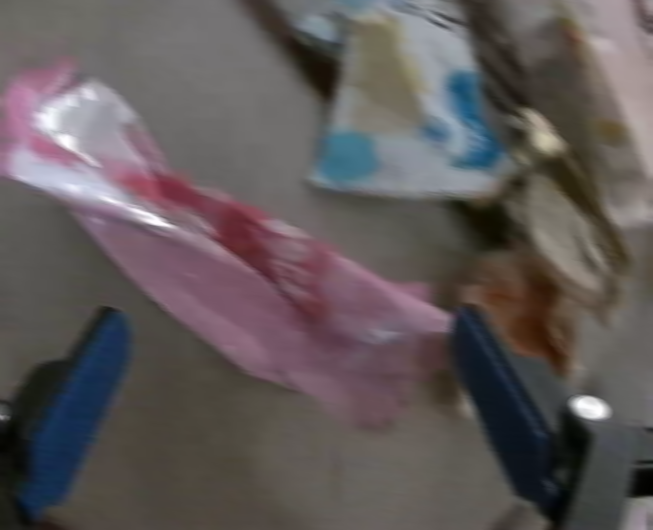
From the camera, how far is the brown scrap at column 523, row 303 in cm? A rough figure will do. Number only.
18
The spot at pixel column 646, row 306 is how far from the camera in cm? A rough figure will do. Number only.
27
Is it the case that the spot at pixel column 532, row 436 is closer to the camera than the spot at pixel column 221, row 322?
yes
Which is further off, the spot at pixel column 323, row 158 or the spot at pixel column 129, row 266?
spot at pixel column 323, row 158
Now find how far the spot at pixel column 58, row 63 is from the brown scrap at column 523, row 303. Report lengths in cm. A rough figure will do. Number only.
19
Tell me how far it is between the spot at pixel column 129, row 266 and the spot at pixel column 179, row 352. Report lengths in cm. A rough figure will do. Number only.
3
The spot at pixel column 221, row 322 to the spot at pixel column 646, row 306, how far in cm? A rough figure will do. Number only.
27
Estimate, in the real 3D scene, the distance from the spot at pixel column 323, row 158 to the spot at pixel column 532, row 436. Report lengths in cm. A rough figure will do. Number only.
13
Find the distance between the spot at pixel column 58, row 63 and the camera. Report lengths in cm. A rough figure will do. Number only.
13
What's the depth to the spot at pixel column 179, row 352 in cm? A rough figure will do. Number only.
15
